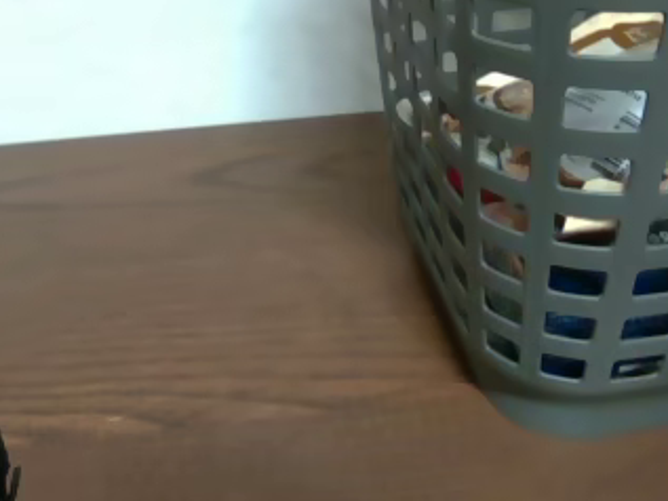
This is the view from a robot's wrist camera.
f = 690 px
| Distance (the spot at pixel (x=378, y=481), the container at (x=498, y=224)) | 125 millimetres. |
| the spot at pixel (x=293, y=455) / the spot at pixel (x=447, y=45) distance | 187 millimetres. |
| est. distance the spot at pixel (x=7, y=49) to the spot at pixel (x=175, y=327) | 328 millimetres. |
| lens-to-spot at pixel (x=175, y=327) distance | 382 millimetres. |
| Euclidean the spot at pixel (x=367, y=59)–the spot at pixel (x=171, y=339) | 329 millimetres. |
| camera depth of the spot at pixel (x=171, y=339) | 374 millimetres. |
